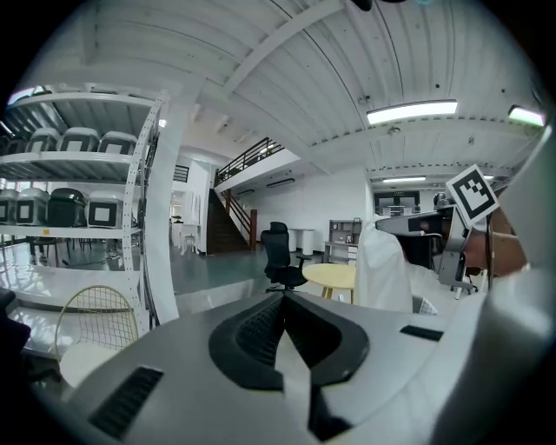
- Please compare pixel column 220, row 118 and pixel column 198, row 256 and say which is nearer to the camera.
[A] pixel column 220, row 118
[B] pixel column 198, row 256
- B
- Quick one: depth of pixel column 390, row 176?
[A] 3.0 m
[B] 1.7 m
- A
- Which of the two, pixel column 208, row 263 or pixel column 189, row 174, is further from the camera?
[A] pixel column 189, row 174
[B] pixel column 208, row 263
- A
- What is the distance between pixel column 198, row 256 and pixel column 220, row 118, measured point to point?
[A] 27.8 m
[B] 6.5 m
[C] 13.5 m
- B
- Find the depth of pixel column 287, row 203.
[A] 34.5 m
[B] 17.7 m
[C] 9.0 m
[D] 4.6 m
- D
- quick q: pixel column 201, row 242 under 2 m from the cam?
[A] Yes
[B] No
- B
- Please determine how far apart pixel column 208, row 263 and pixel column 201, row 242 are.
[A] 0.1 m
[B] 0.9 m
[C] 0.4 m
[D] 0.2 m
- B
